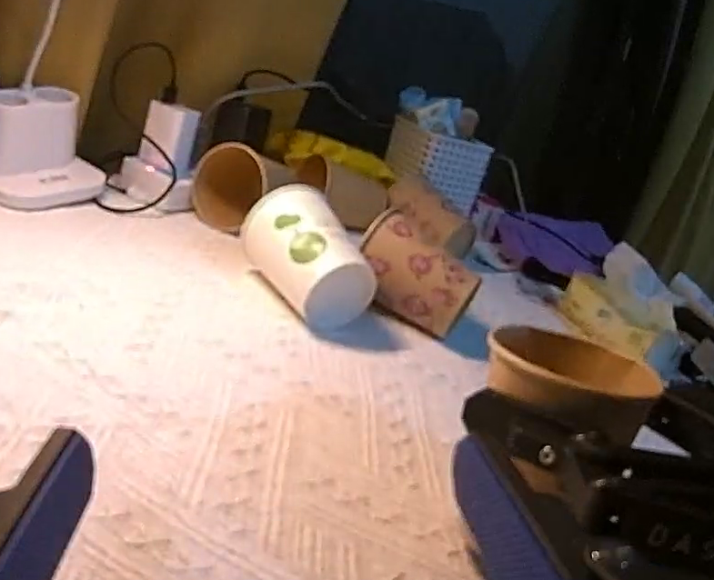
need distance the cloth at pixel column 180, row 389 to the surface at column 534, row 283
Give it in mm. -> 445 millimeters.
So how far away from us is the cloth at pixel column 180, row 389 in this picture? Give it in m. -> 0.250 meters.
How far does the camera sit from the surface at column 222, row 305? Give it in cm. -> 34.2 centimeters.
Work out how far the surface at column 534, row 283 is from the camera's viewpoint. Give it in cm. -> 59.3 centimeters.
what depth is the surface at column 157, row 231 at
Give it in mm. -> 408 millimeters.
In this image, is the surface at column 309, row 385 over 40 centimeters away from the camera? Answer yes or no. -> No.
